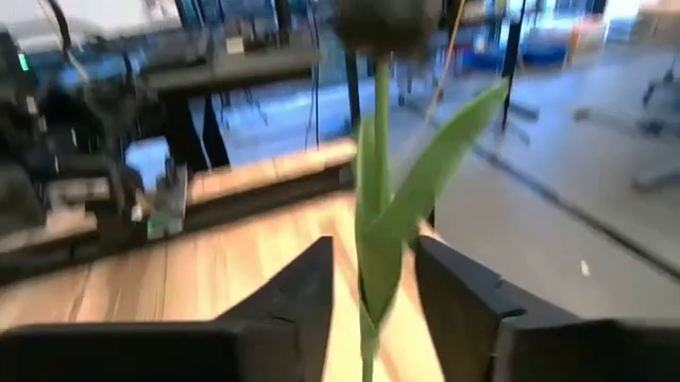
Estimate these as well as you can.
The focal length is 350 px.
Along the camera's viewing axis, the spot at column 34, row 245 is 0.5 metres out.
Of the spot at column 256, row 73 and the spot at column 567, row 270, the camera is farther from the spot at column 567, row 270.
Of the two, the spot at column 660, row 184 and the spot at column 232, row 108, the farther is the spot at column 232, row 108.
Between the spot at column 232, row 108 and the spot at column 662, row 214, the distance is 3.2 metres.
The camera sees the spot at column 471, row 229 at a depth of 1.7 metres.
The depth of the spot at column 662, row 214 is 1.7 metres.
